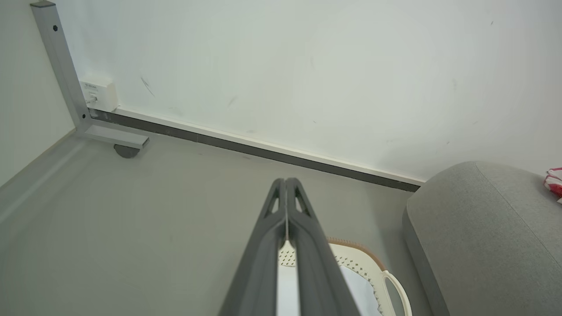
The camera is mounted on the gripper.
depth to the spot at pixel (482, 102) ... 65cm.
estimated depth of the spot at pixel (104, 85) ... 63cm.
the spot at pixel (239, 23) camera depth ... 55cm.
depth to the spot at pixel (59, 121) ... 53cm.
sensor-to-spot at pixel (174, 243) distance ... 51cm.
